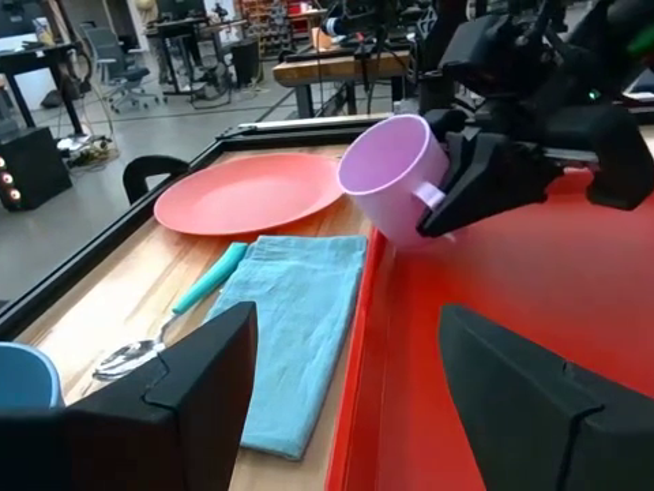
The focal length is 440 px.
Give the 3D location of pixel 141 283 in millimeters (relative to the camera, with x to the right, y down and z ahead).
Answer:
(-180, 36, 419)

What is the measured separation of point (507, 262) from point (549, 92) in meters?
0.150

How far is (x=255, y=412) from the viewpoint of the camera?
0.881 feet

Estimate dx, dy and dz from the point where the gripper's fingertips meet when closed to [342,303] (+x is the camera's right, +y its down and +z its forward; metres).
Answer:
(0.005, 0.026, 0.242)

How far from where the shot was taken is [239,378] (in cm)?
8.7

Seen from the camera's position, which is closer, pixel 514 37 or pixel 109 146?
pixel 514 37

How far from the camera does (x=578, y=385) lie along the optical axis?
67 millimetres

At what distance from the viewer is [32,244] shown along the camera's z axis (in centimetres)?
261.1

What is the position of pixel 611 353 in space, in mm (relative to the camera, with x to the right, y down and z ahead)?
(180, 69, 282)

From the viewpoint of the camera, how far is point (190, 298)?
1.218 ft

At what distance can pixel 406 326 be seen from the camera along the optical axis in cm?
32.9

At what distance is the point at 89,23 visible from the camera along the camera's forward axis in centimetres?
464.9

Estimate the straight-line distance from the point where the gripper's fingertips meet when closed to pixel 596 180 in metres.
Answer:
0.215

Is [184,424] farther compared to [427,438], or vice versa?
[427,438]

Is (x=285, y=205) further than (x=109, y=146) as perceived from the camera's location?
No

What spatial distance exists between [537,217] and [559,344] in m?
0.185

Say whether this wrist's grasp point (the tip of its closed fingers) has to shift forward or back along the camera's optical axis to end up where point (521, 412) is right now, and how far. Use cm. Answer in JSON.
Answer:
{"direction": "back", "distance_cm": 3.6}

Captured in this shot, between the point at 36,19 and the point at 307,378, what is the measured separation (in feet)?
14.774

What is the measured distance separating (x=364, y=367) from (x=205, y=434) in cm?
21.8

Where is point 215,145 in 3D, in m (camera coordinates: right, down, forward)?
(-0.200, -0.180, 0.789)

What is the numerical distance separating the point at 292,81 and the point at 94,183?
2.334 metres

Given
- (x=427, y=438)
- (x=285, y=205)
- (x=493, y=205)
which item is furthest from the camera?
(x=285, y=205)

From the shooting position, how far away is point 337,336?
320 mm

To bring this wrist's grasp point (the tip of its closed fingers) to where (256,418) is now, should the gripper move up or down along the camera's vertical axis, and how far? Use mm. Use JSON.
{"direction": "down", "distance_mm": 85}

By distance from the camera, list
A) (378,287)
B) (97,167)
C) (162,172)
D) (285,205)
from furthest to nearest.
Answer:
(97,167), (162,172), (285,205), (378,287)

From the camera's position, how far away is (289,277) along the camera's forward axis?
0.394 metres
